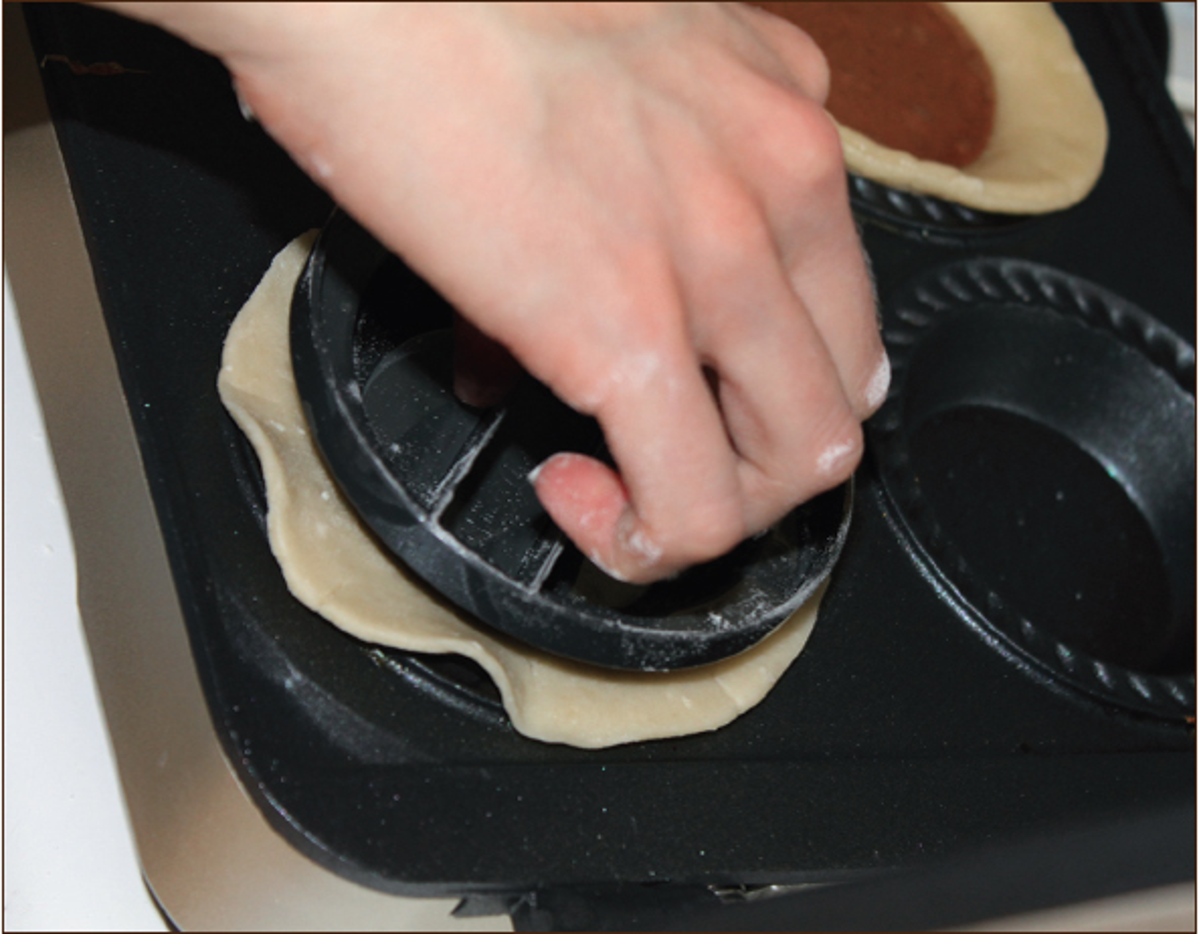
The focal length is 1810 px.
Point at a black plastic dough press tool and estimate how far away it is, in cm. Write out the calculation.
Location: (490, 492)
Opposite edges: (292, 326), (741, 649)
Size in pixels = sqrt((741 - 292)**2 + (649 - 326)**2) = 553 px
Physical size ~ 10.1 cm
Depth = focal length * physical size / size in pixels = 1810 * 10.1 / 553 = 33.1 cm
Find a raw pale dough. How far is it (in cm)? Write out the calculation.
Location: (407, 603)
Opposite edges: (219, 385), (698, 730)
Size in pixels = sqrt((698 - 219)**2 + (730 - 385)**2) = 590 px
Physical size ~ 10.6 cm
Depth = focal length * physical size / size in pixels = 1810 * 10.6 / 590 = 32.5 cm
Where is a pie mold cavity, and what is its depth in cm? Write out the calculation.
Location: (1082, 421)
Opposite edges: (965, 263), (1147, 712)
Size in pixels = sqrt((1147 - 965)**2 + (712 - 263)**2) = 484 px
Physical size ~ 11.4 cm
Depth = focal length * physical size / size in pixels = 1810 * 11.4 / 484 = 42.6 cm
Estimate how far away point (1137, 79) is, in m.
0.488
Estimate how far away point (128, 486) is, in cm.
31.8
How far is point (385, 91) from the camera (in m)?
0.255
